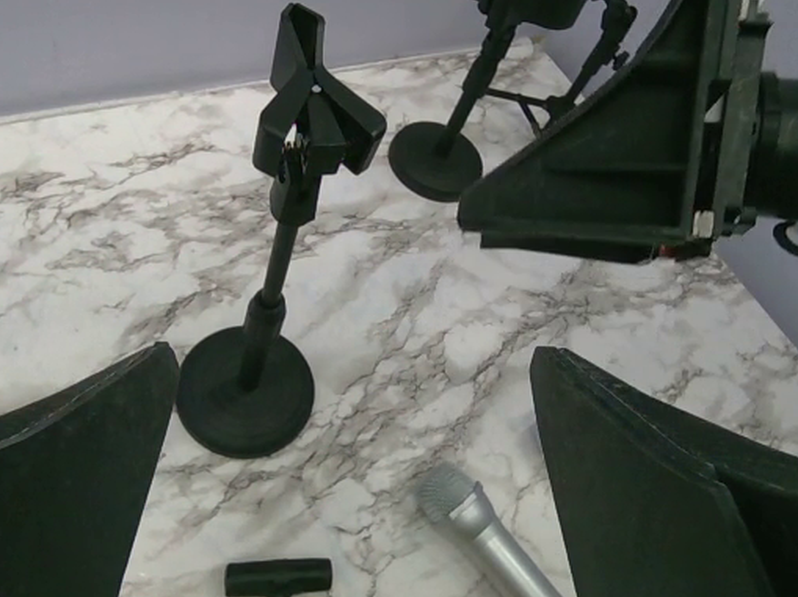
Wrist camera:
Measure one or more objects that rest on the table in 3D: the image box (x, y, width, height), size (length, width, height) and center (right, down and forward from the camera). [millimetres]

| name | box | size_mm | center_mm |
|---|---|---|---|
| black T-handle tool | [177, 3, 209, 456] | [100, 96, 319] | [-77, 1, 364] |

